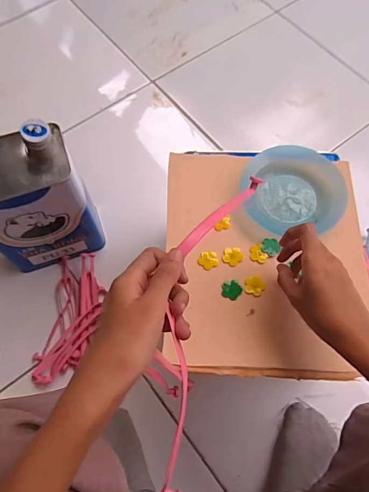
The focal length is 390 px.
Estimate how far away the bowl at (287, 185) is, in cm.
49.1
